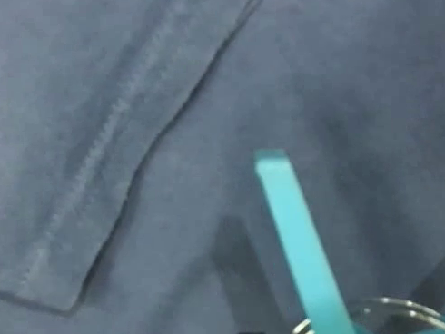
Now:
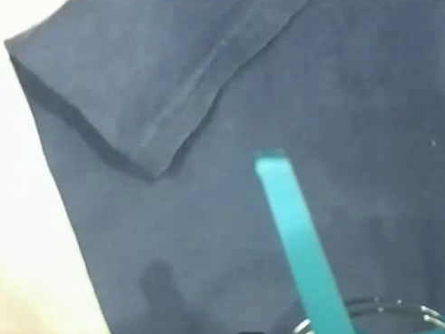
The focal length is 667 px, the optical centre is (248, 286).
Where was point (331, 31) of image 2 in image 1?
[280, 59]
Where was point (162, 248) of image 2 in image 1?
out of view
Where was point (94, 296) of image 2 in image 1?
out of view
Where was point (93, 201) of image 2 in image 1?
out of view
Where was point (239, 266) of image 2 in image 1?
out of view
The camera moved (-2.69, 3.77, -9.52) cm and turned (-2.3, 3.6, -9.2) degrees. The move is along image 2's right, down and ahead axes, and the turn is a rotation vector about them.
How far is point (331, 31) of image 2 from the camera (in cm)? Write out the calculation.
Same point in image 1: (280, 59)
Lens distortion: small
Without the rotation = (280, 59) rotated by (2.3, -3.6, 9.2) degrees = (277, 34)
Disparity in x = 277 − 331 = -54 px
Pixels from centre = 277 − 248 = 29 px
Depth = (focal length × move right − pixels from centre × move ahead) / disparity = (667 × (-2.69) − 29 × (-9.52)) / (-54) = (-1794.23 − (-276.08)) / (-54) = -1518.15 / (-54) = 28.1 cm
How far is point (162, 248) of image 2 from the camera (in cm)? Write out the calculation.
Same point in image 1: out of view, so can't triangulate
Depth ≈ 31.8 cm
